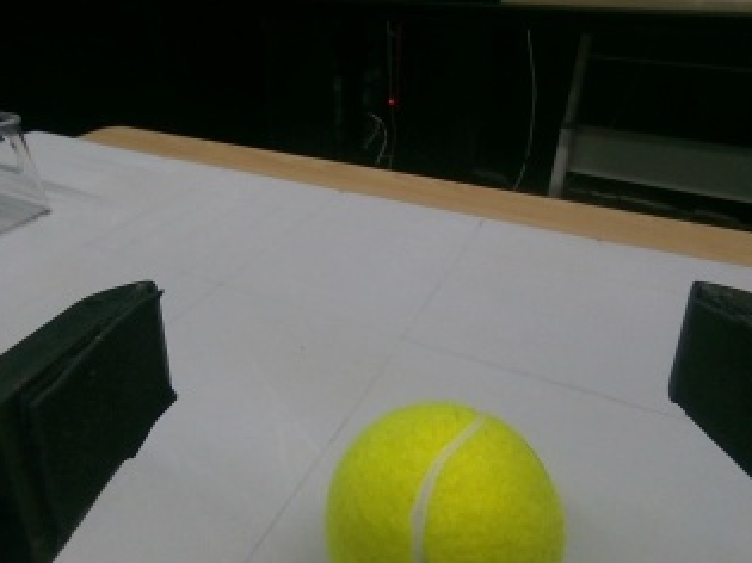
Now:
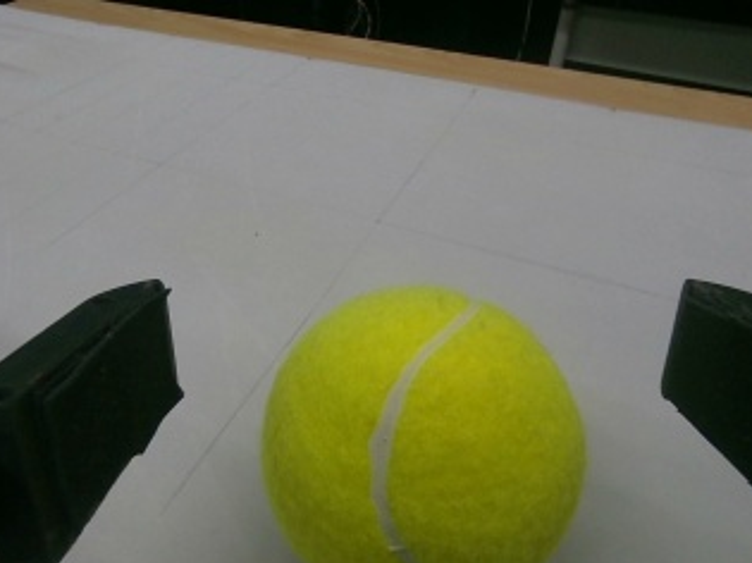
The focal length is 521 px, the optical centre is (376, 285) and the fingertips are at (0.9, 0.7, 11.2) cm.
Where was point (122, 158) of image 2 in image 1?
[189, 278]
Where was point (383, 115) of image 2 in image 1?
[404, 244]
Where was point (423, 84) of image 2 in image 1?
[438, 217]
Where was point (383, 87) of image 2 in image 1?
[404, 219]
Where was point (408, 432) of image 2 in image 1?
[436, 506]
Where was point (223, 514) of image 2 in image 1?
out of view
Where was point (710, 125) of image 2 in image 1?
[682, 256]
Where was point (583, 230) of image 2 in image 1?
[575, 348]
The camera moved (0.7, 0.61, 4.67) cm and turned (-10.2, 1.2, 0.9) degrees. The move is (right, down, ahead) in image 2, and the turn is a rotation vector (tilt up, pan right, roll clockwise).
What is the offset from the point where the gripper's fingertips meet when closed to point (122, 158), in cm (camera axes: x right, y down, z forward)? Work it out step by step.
Same point in image 1: (189, 278)
Lens distortion: small
Corrected for the turn = (189, 278) rotated by (10.2, -1.2, -0.9) degrees = (172, 187)
Parallax in x = 172 - 122 = 50 px
Pixels from centre = 172 - 376 = -204 px
Depth = (focal length × move right - pixels from centre × move ahead) / parallax = (521 × 0.7 - (-204) × 4.67) / 50 = (364.7 - (-952.68)) / 50 = 1317.38 / 50 = 26.3 cm
Right of the camera = (x - centre x) × depth / focal length = (122 - 376) × 26.3 / 521 = -12.8 cm
Down from the camera = (y - centre y) × depth / focal length = (158 - 285) × 26.3 / 521 = -6.4 cm
Offset = (right, down, depth) - fingertips = (-12.8, -6.4, 26.3) - (0.9, 0.7, 11.2) = (-13.7, -7.1, 15.1) cm
Between the fingers? no
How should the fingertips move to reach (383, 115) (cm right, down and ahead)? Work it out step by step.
Same point in image 1: (404, 244)
Lens distortion: small
Corrected for the turn = (404, 244) rotated by (10.2, -1.2, -0.9) degrees = (392, 148)
Parallax in y = 148 - 115 = 33 px
Pixels from centre = 148 - 285 = -137 px
Depth = (focal length × move down - pixels from centre × move ahead) / parallax = (521 × 0.61 - (-137) × 4.67) / 33 = (317.81 - (-639.79)) / 33 = 957.6 / 33 = 29.0 cm
Right of the camera = (x - centre x) × depth / focal length = (383 - 376) × 29.0 / 521 = 0.4 cm
Down from the camera = (y - centre y) × depth / focal length = (115 - 285) × 29.0 / 521 = -9.5 cm
Offset = (right, down, depth) - fingertips = (0.4, -9.5, 29.0) - (0.9, 0.7, 11.2) = (-0.5, -10.2, 17.8) cm
Between the fingers? no
